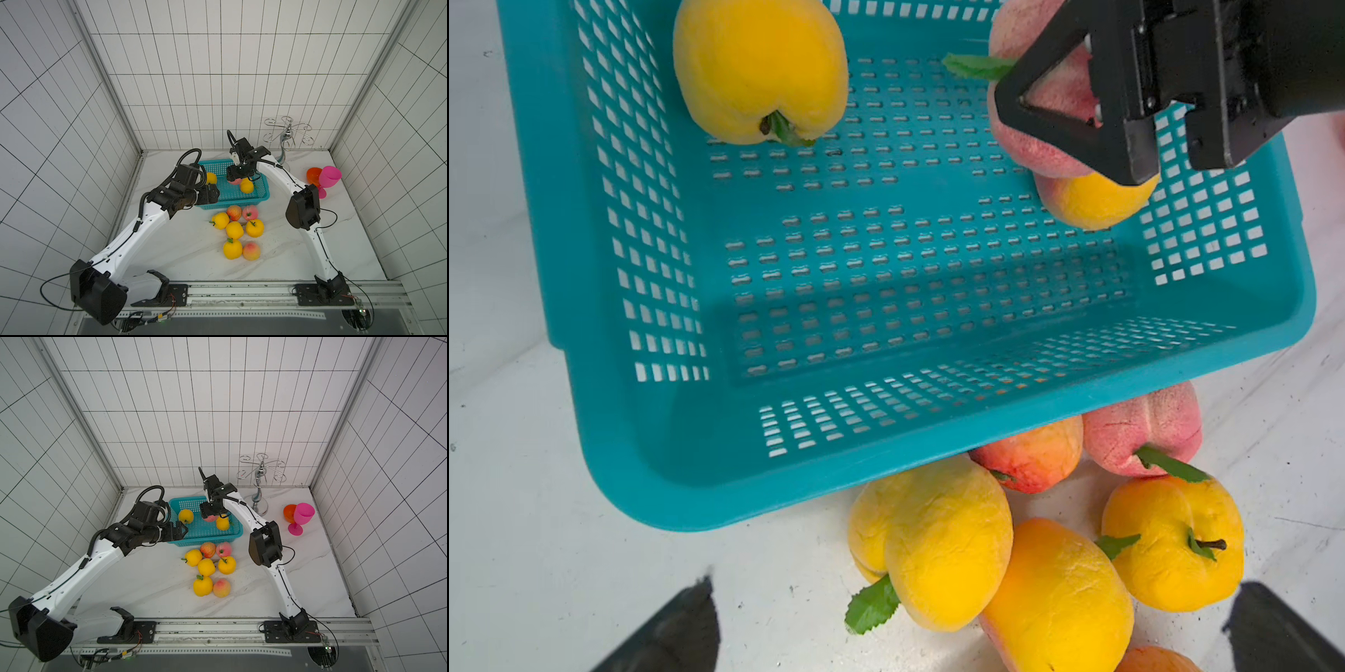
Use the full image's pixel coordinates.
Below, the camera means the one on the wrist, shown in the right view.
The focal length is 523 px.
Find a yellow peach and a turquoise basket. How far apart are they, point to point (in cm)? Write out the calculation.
Yellow peach: pixel (1094, 201), depth ≈ 30.1 cm
Turquoise basket: pixel (610, 407), depth ≈ 16.1 cm
Gap in the image plane ≈ 20.5 cm
Depth gap = 30.1 − 16.1 = 14.0 cm
Total distance = √(gap in the image plane² + depth gap²) = √(20.5² + 14.0²) = 24.8 cm
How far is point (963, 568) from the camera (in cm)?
22.4
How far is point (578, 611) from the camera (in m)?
0.23
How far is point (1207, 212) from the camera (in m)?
0.33
